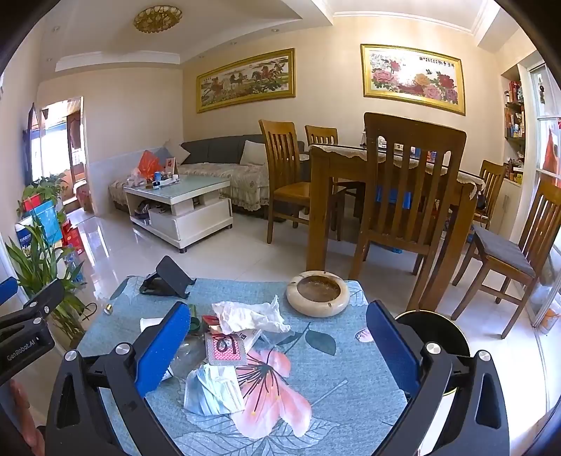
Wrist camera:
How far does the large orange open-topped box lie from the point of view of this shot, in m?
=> Large orange open-topped box not visible.
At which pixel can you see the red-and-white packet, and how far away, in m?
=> (224, 347), 0.308 m
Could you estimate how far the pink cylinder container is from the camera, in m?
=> Not in view.
